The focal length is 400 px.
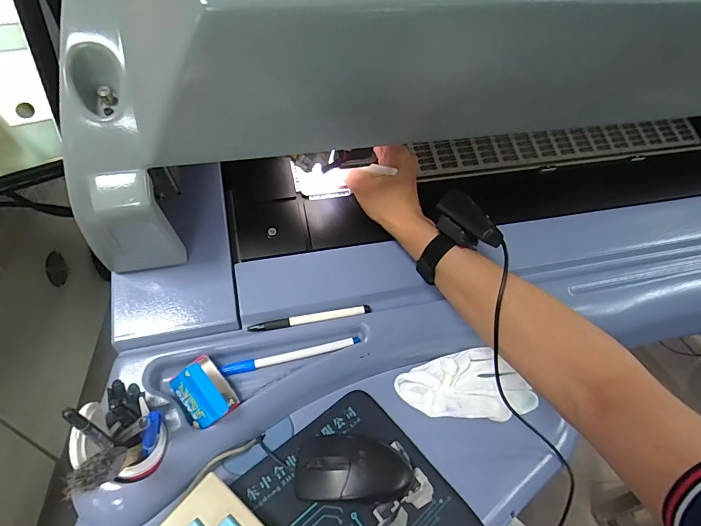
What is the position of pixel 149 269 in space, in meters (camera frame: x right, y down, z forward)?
(-0.214, 0.007, 0.428)

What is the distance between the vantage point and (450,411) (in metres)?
0.433

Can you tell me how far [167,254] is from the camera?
411mm

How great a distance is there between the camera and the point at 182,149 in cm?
50.4

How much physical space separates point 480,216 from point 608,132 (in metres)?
0.339

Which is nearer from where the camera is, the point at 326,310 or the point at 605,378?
the point at 605,378

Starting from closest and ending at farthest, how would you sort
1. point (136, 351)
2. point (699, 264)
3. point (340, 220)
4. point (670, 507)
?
point (670, 507) < point (136, 351) < point (340, 220) < point (699, 264)

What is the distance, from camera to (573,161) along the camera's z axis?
21.90 inches

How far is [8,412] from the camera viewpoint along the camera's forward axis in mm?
832

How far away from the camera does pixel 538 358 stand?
1.072ft

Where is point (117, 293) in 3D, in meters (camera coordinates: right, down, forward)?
(-0.242, 0.032, 0.415)

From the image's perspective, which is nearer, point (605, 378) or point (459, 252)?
point (605, 378)

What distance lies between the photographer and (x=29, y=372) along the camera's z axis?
2.975 ft

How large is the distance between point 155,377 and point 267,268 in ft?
0.577

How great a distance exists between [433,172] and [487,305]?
22.6 centimetres

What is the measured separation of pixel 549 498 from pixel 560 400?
2.396ft

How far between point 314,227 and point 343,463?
0.828 feet

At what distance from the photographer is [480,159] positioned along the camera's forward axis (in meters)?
0.536

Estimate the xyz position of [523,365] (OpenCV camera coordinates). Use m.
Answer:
(0.147, 0.087, 0.340)

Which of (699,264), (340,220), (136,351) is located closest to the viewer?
(136,351)

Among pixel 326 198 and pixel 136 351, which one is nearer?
pixel 136 351

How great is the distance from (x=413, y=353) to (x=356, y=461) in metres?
0.150

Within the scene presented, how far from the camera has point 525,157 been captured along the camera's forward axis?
1.770ft
